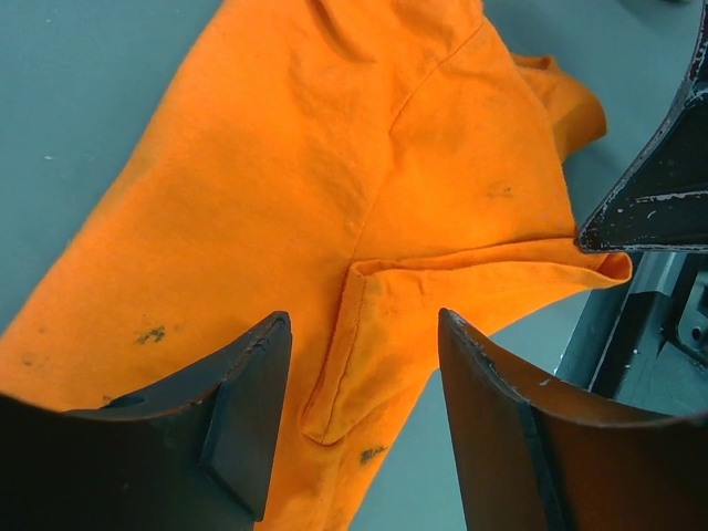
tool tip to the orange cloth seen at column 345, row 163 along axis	6.7 cm
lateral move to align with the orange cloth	left by 0.7 cm
